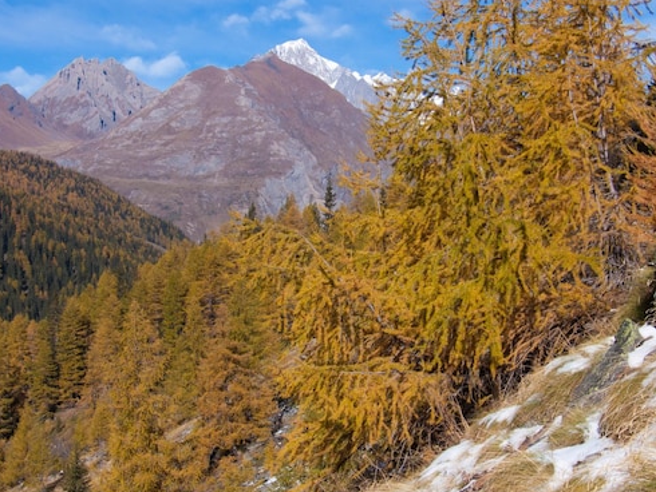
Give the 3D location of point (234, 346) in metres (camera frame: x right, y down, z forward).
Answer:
(-4.54, 4.96, 27.91)

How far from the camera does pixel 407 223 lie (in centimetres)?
716

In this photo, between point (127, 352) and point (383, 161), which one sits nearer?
point (383, 161)

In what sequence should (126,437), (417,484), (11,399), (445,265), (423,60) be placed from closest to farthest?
(417,484) → (445,265) → (423,60) → (126,437) → (11,399)

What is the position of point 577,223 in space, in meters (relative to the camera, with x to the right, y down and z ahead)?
(3.13, -0.28, 7.05)

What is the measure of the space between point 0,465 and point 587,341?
198 feet

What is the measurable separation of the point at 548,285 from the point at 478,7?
14.7 ft

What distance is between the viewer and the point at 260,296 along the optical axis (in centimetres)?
790

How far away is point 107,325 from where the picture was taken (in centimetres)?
6471

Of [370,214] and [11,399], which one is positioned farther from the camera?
[11,399]

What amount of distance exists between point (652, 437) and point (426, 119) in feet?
16.2

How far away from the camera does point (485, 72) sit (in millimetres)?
7275

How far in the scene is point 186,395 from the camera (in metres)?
37.4

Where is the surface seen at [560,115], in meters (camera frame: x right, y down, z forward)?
(3.24, -1.82, 7.88)

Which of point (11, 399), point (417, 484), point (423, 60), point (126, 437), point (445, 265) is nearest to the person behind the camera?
point (417, 484)

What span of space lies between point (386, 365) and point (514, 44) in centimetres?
445

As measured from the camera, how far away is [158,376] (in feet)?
78.5

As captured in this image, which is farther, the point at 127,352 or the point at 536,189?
the point at 127,352

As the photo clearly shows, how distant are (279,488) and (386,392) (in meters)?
15.5

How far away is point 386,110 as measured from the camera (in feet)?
27.6

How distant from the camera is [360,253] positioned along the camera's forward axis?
7852 mm

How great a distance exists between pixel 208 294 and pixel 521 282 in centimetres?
5260

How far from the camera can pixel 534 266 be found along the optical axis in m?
5.60
